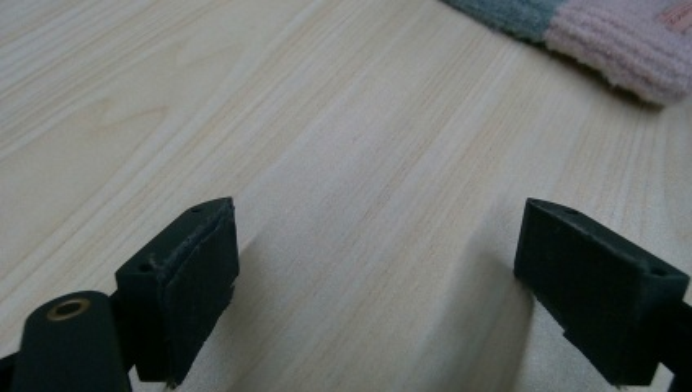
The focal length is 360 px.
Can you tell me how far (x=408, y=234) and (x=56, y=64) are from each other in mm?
153

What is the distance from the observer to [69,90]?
0.13m

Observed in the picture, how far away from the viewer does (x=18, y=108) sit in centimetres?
13.0

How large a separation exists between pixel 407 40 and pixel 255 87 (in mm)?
66

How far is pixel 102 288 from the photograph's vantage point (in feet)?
0.33

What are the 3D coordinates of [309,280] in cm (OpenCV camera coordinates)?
(-1.1, 2.4, 10.2)

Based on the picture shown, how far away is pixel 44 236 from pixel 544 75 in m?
0.18

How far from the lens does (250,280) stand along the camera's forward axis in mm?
102

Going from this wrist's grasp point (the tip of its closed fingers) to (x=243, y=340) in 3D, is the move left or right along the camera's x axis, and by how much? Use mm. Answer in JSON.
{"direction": "left", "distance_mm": 37}

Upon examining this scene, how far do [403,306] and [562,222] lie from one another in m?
0.04

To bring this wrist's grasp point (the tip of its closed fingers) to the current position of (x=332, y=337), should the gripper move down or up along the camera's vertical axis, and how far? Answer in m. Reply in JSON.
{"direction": "down", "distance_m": 0.030}

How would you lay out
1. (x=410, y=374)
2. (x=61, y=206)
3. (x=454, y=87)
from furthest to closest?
(x=454, y=87)
(x=61, y=206)
(x=410, y=374)

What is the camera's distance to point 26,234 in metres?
0.11

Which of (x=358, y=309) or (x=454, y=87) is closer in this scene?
(x=358, y=309)

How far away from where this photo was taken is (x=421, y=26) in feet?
0.50

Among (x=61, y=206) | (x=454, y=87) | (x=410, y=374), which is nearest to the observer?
(x=410, y=374)

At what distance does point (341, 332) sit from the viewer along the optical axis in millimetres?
95

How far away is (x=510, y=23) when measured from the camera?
0.15m

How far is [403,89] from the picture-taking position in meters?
0.14

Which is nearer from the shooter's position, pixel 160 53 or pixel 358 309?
pixel 358 309

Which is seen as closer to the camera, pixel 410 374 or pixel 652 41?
pixel 410 374

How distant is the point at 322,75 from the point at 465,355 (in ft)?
0.35

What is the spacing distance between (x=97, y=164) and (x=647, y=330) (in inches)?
6.02

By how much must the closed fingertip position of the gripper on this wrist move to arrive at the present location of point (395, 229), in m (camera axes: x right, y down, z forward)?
(0.006, 0.003, -0.004)

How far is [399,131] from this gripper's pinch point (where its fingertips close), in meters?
0.03

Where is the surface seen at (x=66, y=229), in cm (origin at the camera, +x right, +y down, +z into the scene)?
(-8.6, 1.0, 10.8)

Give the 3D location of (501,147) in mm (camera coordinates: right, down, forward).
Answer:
(54, -17, 123)
